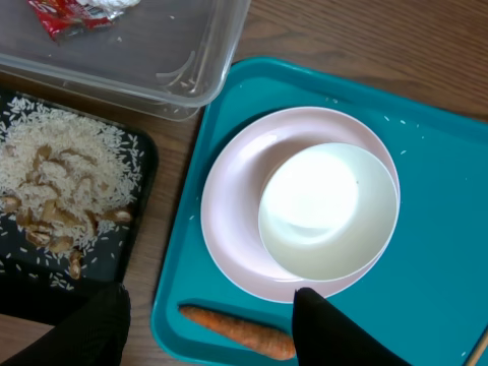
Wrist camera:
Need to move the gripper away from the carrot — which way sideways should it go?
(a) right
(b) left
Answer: b
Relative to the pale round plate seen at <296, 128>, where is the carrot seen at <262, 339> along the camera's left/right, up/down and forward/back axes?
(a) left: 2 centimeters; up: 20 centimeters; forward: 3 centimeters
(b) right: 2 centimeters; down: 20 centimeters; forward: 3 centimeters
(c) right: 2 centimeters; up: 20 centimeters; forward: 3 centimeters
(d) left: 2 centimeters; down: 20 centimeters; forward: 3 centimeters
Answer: d
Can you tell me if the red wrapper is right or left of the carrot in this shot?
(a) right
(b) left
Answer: b
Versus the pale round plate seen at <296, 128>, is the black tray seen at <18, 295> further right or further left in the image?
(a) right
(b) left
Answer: b
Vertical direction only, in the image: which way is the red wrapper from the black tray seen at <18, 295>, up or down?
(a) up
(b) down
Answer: a
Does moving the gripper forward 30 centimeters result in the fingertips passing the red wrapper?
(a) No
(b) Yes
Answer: b
